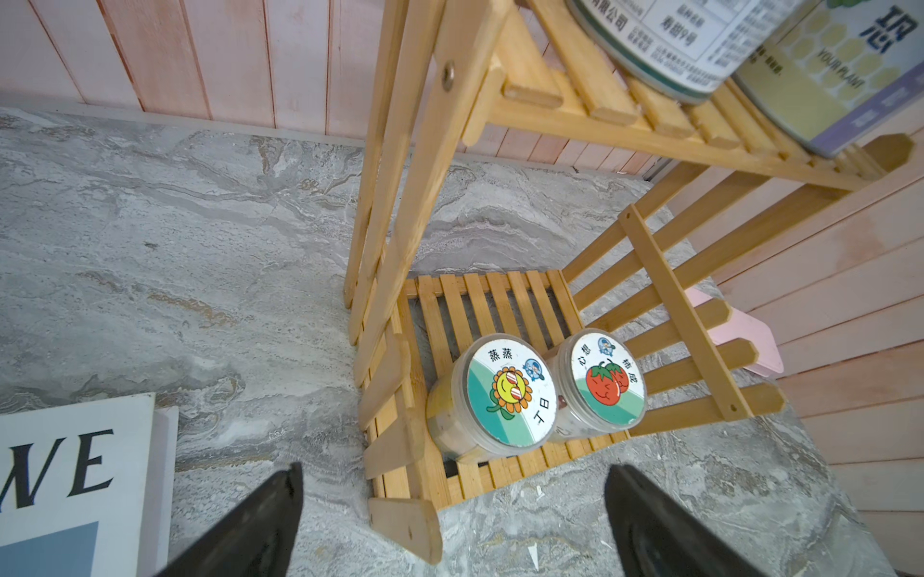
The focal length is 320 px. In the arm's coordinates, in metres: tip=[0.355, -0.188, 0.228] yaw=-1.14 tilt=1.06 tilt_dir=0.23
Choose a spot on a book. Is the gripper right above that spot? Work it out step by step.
Book: pixel (88, 457)
Going straight down, the gripper lands at: (366, 497)
Gap right in the image: about -0.171 m
Gap up in the image: about 0.017 m
Image right, in the arm's axes = (cos(yaw), sin(yaw)) = (cos(-1.14), sin(-1.14)) = (0.418, -0.909)
Image up, in the arm's axes = (-sin(yaw), cos(yaw)) = (0.909, 0.418)
Move = gap right * image right + gap up * image up = -0.171 * (0.418, -0.909) + 0.017 * (0.909, 0.418) = (-0.056, 0.163) m
Goal = tip + move = (0.355, -0.188) + (-0.056, 0.163) = (0.299, -0.025) m
Length of the move = sqrt((-0.056)^2 + 0.163^2) = 0.172 m
Lined up (within 0.02 m)? 0.172 >= 0.02, so no
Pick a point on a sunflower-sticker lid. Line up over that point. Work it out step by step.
Sunflower-sticker lid: pixel (511, 389)
Going straight down, the gripper lands at: (366, 497)
Gap right in the image: about 0.084 m
Gap up in the image: about 0.063 m
Image right, in the arm's axes = (cos(yaw), sin(yaw)) = (cos(-1.14), sin(-1.14)) = (0.418, -0.909)
Image up, in the arm's axes = (-sin(yaw), cos(yaw)) = (0.909, 0.418)
Move = gap right * image right + gap up * image up = 0.084 * (0.418, -0.909) + 0.063 * (0.909, 0.418) = (0.092, -0.050) m
Goal = tip + move = (0.355, -0.188) + (0.092, -0.050) = (0.447, -0.238) m
Length of the move = sqrt(0.092^2 + (-0.050)^2) = 0.105 m
Lined up before moving (within 0.02 m)? 0.105 >= 0.02, so no
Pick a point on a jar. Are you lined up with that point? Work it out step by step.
Jar: pixel (598, 377)
Going straight down, the gripper lands at: (366, 497)
Gap right in the image: about 0.166 m
Gap up in the image: about 0.080 m
Image right, in the arm's axes = (cos(yaw), sin(yaw)) = (cos(-1.14), sin(-1.14)) = (0.418, -0.909)
Image up, in the arm's axes = (-sin(yaw), cos(yaw)) = (0.909, 0.418)
Move = gap right * image right + gap up * image up = 0.166 * (0.418, -0.909) + 0.080 * (0.909, 0.418) = (0.142, -0.117) m
Goal = tip + move = (0.355, -0.188) + (0.142, -0.117) = (0.497, -0.305) m
Length of the move = sqrt(0.142^2 + (-0.117)^2) = 0.184 m
Lined up (within 0.02 m)? 0.184 >= 0.02, so no
